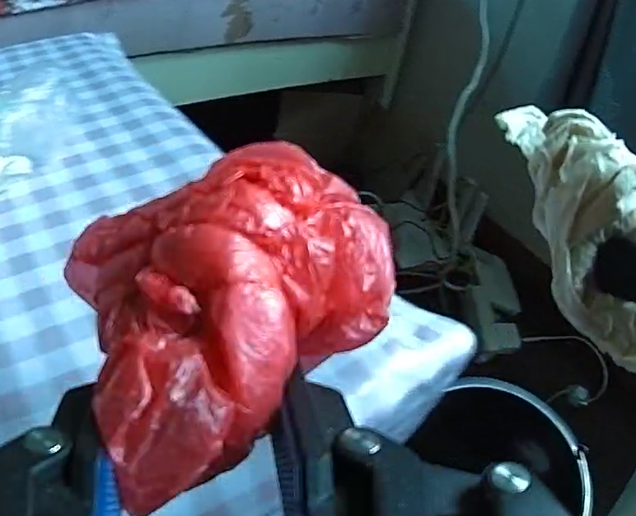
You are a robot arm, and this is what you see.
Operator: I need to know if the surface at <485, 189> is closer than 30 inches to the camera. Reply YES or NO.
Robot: NO
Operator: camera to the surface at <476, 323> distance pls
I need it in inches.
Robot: Roughly 33.6 inches.
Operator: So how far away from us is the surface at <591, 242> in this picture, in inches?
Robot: Approximately 5.7 inches.
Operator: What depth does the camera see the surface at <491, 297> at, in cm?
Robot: 92.0 centimetres from the camera.
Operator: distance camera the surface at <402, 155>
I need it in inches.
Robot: Its depth is about 38.8 inches.
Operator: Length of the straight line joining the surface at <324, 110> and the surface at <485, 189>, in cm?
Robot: It's about 39.1 centimetres.
